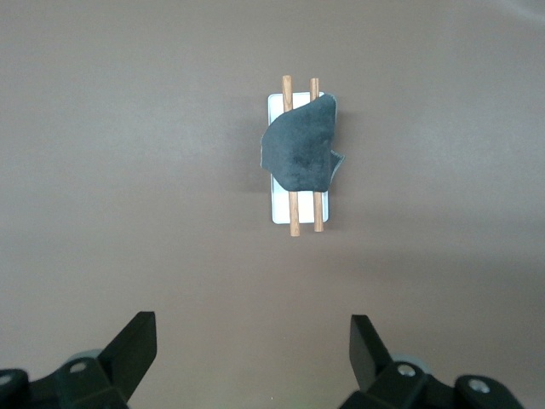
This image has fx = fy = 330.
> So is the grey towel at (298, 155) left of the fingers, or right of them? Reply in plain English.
With respect to the fingers, the grey towel at (298, 155) is located on the right.
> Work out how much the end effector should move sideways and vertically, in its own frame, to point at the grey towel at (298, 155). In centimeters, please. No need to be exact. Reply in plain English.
The in-plane displacement from the gripper axis to the grey towel at (298, 155) amounts to 4 cm right and 11 cm up.
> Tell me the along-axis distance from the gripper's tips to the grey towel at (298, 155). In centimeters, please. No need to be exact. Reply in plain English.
Projected onto the approach axis, the distance from the fingertips to the grey towel at (298, 155) comes to 34 cm.
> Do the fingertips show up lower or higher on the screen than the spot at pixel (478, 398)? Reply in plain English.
The fingertips are higher in the shot.
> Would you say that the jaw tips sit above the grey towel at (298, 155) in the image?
No.
